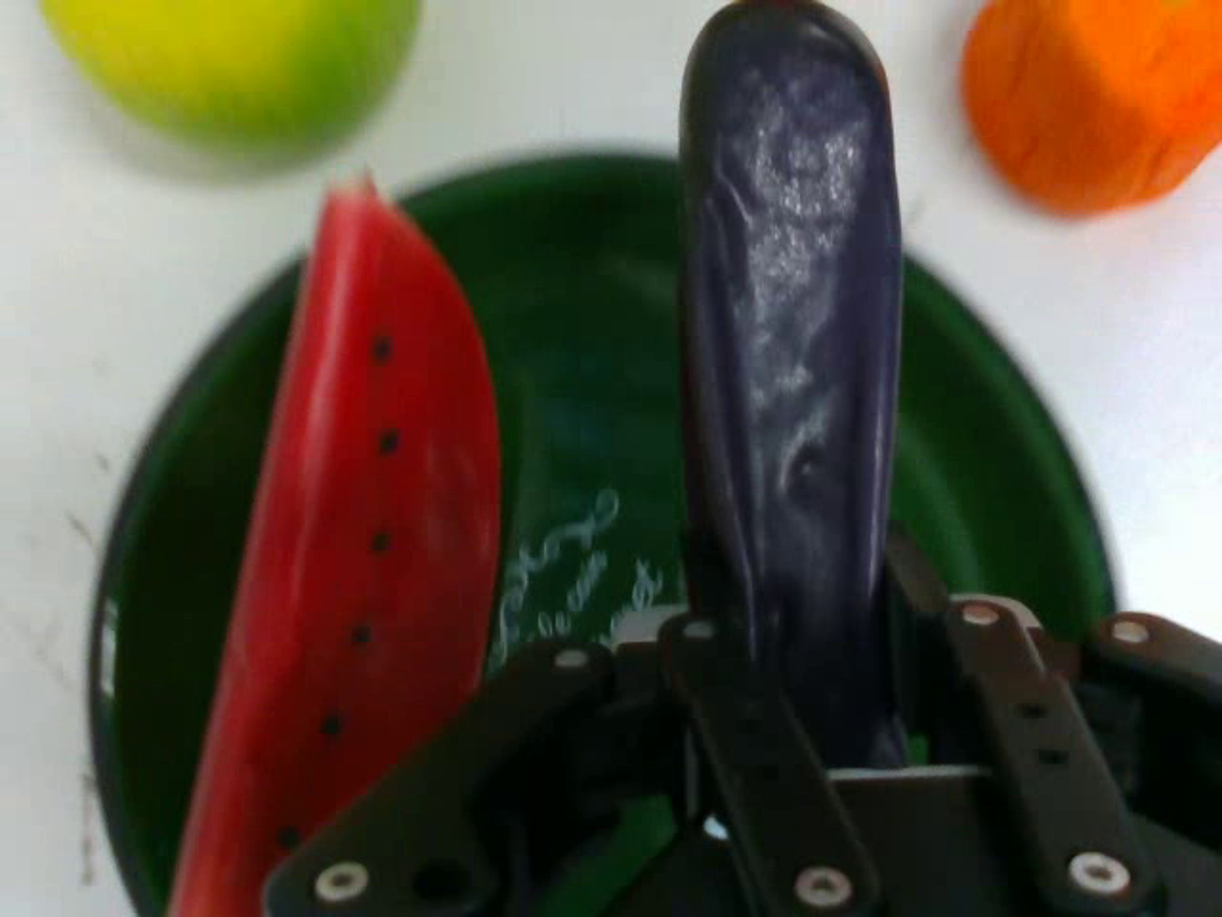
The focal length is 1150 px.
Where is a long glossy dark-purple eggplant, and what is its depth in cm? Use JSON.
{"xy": [787, 148], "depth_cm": 17.2}
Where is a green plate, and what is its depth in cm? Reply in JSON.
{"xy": [562, 247], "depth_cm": 26.2}
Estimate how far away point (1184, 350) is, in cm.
27.2
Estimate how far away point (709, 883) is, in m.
0.10
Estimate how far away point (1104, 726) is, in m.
0.14
